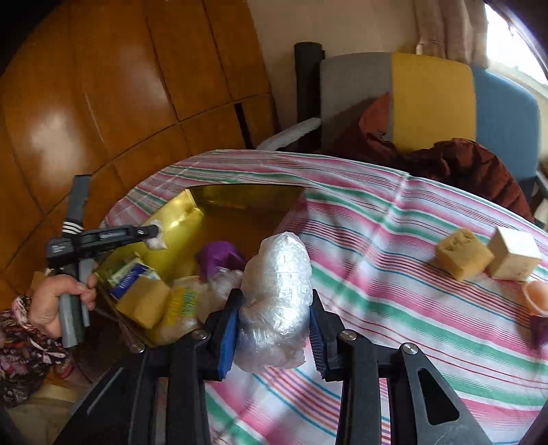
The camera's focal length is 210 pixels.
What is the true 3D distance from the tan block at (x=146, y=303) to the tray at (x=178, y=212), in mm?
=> 241 mm
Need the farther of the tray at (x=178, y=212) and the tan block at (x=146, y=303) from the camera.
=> The tray
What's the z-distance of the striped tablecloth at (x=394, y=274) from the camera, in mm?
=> 211 mm
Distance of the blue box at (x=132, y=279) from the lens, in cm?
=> 25.6 cm
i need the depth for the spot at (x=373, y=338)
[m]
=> 0.164 m
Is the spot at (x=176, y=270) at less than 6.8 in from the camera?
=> No
